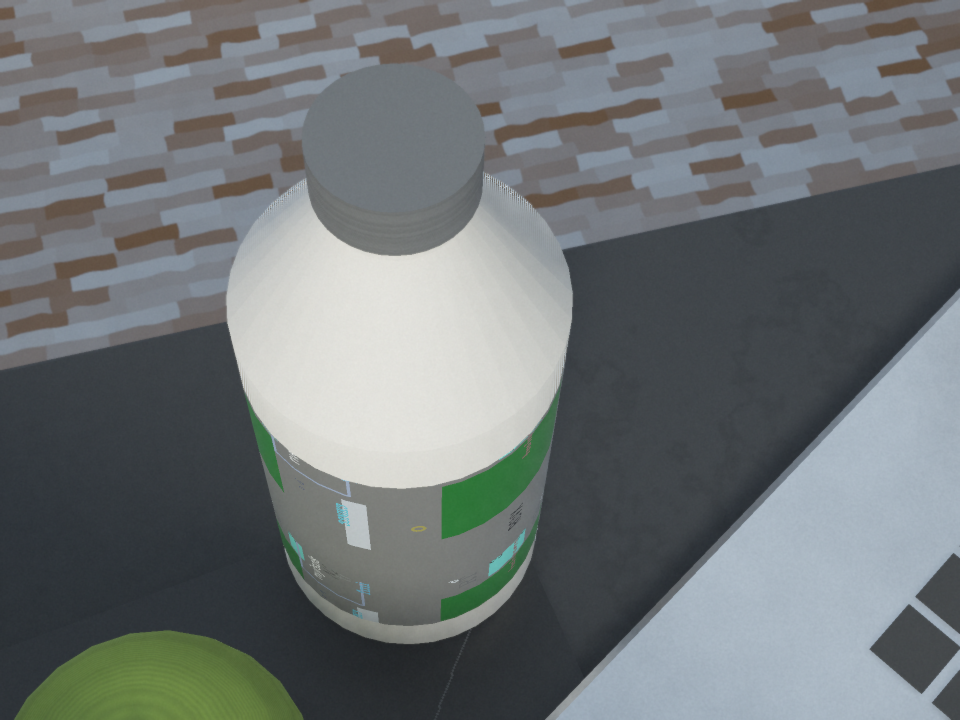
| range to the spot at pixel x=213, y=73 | 1.262 m |
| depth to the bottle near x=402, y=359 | 0.261 m |
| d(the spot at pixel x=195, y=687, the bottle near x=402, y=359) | 0.094 m |
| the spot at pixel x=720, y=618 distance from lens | 0.368 m |
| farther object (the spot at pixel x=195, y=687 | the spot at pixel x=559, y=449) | the spot at pixel x=559, y=449 |
